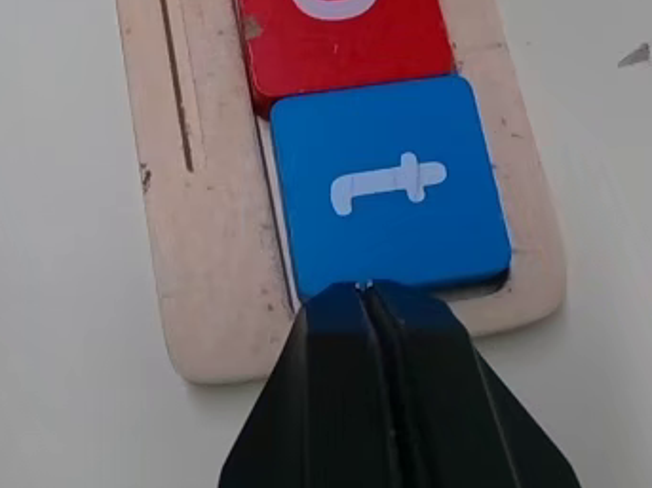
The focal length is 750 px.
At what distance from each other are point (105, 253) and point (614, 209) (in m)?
0.08

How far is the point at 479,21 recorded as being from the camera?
12.0 centimetres

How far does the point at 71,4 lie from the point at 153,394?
2.52 inches

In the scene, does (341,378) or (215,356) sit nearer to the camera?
(341,378)

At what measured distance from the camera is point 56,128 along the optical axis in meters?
0.11

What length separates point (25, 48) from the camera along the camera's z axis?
117 millimetres

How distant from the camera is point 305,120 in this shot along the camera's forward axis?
0.350 feet

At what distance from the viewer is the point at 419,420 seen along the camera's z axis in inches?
2.64

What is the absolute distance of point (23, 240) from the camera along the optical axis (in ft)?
0.36

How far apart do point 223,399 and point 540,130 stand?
0.07 meters

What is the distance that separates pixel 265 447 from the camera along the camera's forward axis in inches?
2.78

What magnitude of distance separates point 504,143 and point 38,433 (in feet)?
0.27

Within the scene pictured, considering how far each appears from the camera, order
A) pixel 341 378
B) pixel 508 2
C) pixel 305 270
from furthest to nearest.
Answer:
pixel 508 2
pixel 305 270
pixel 341 378

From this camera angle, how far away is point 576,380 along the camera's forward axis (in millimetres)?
111

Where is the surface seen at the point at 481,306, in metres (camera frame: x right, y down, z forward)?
(0.023, 0.009, 0.110)

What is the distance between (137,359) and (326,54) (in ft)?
0.17

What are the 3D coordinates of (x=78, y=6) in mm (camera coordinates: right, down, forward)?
(-40, -39, 119)

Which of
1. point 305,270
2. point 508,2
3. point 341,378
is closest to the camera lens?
point 341,378

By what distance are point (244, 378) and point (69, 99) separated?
0.170 ft

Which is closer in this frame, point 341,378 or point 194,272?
point 341,378

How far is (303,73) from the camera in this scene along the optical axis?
109 mm

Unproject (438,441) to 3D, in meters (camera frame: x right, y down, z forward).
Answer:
(0.010, 0.017, 0.065)

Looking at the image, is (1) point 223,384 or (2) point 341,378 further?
(1) point 223,384
